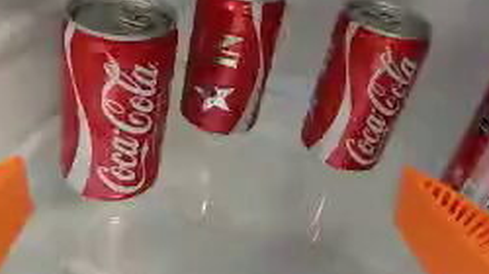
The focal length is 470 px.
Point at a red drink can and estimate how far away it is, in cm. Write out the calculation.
Position in the image: (239, 12)
Opposite edges: (189, 42), (271, 62)
Span in the image = √((271 - 189)² + (62 - 42)²) = 84 px
Actual span ≈ 5.4 cm
Distance = focal length × actual span / span in the image = 470 × 5.4 / 84 = 30.2 cm
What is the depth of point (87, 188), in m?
0.250
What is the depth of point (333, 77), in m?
0.289
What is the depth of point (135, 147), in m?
0.241
